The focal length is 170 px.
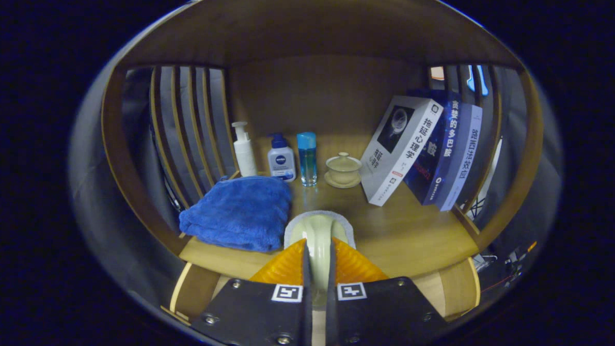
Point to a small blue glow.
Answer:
[484, 87]

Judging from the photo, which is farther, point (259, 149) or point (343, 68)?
point (259, 149)

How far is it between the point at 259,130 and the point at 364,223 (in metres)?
0.359

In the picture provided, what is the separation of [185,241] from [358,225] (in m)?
0.319

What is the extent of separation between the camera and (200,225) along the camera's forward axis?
21.5cm

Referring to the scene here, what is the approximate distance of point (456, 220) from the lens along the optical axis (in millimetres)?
228

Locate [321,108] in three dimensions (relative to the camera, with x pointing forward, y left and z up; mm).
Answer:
(383, -32, 179)

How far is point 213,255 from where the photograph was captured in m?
0.213

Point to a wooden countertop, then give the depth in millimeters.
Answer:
(398, 230), 244 millimeters

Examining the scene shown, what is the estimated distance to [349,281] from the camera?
0.229ft

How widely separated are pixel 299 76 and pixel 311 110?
107mm

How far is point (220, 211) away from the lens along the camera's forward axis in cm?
23.4

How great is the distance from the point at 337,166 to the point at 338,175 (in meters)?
0.023

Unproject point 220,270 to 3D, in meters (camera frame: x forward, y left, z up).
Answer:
(0.189, 0.136, -0.168)

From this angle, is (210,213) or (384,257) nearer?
(384,257)

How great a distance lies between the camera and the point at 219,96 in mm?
345

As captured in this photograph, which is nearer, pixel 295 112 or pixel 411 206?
pixel 411 206

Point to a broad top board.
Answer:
(315, 29)

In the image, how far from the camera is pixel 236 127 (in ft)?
1.150

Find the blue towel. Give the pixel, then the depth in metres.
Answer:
(238, 210), 0.237 metres

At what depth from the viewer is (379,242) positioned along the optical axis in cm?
22.8

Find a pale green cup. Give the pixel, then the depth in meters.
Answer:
[319, 230], 0.134 meters

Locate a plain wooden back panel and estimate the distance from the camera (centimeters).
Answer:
[326, 97], 36.7 centimeters
